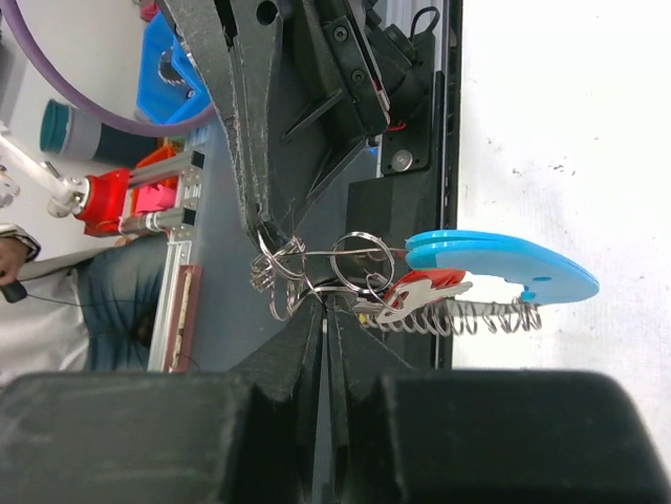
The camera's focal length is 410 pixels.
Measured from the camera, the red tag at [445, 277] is 0.151 meters away.
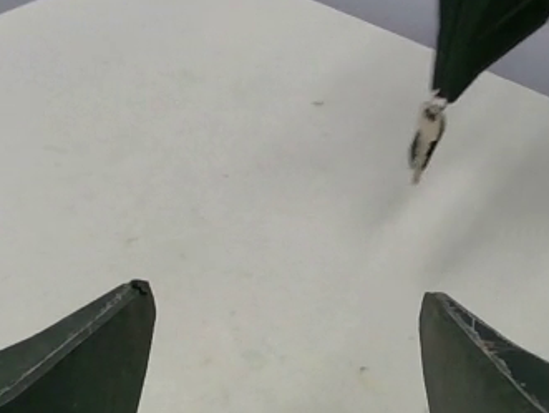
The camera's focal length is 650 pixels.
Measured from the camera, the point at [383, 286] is 0.498 meters away.
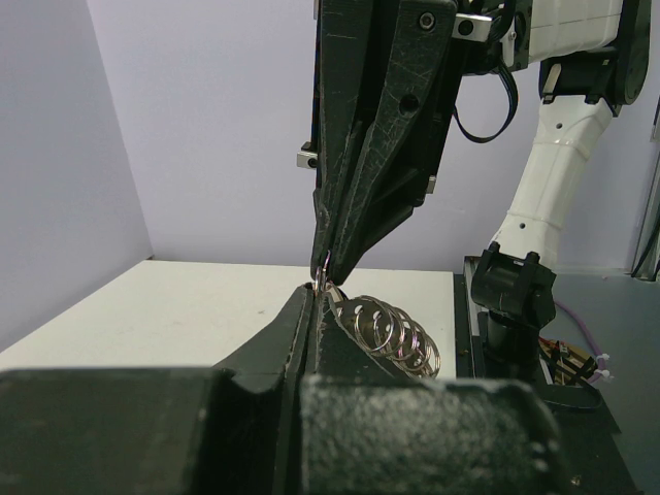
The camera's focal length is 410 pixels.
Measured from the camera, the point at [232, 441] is 0.043 meters away.
